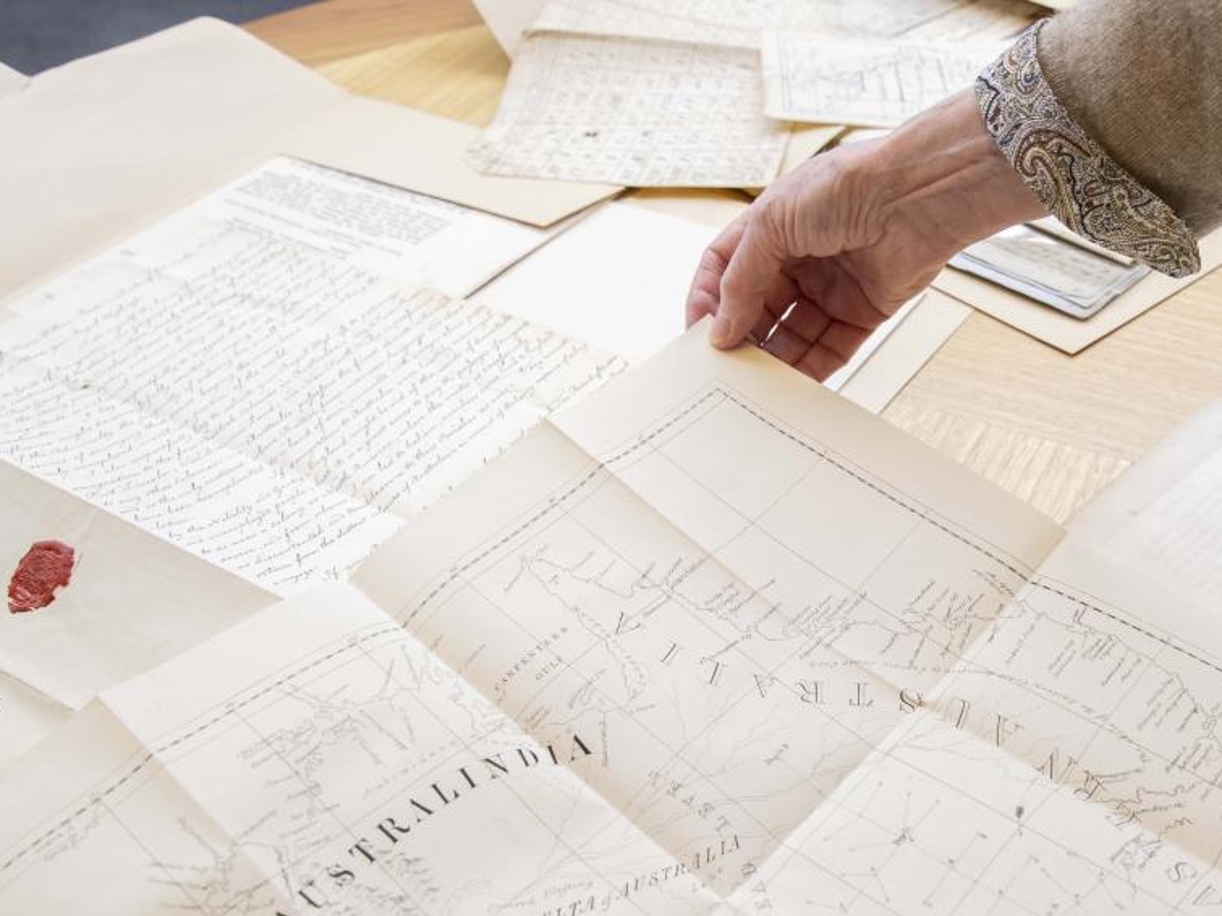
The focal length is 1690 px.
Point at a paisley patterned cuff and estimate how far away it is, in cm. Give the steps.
Pixel: (1075, 167)
Edges: (984, 70), (1179, 274)
Size in the image = sqrt((1179 - 984)^2 + (274 - 70)^2) = 282 px
Physical size ≈ 10.0 cm
Distance = focal length * physical size / size in the image = 1690 * 10.0 / 282 = 59.9 cm
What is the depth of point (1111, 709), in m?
0.541
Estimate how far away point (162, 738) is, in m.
0.531
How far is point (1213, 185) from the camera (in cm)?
58.4
